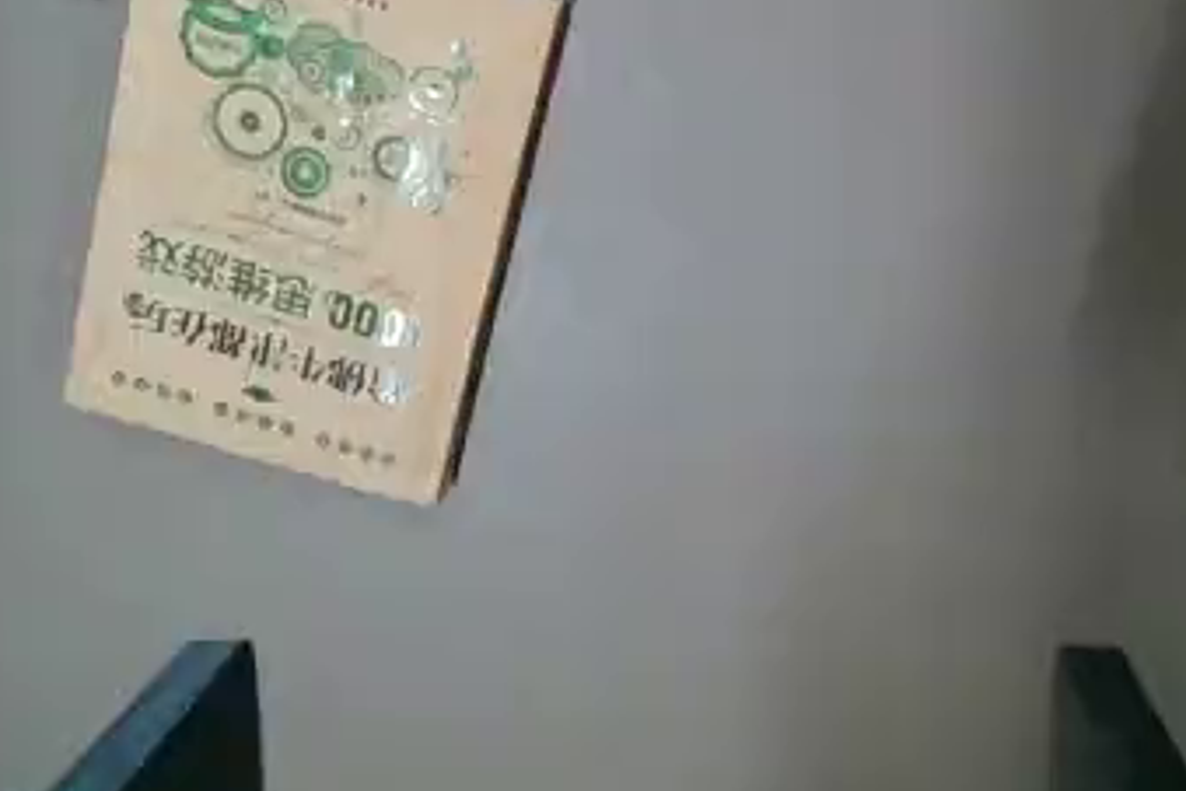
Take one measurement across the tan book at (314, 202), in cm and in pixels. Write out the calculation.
Physical span ≈ 17.1 cm
Edge pixels: (110, 152), (504, 249)
Apparent span = sqrt((504 - 110)^2 + (249 - 152)^2) = 406 px
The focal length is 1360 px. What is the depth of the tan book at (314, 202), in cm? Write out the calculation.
Distance = focal length * physical span / apparent span = 1360 * 17.1 / 406 = 57.3 cm
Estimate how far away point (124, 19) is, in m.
0.567
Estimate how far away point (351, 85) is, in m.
0.553
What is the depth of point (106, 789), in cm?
10.9
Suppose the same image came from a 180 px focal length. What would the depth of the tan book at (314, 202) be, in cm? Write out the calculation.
Distance = focal length * physical span / apparent span = 180 * 17.1 / 406 = 7.6 cm
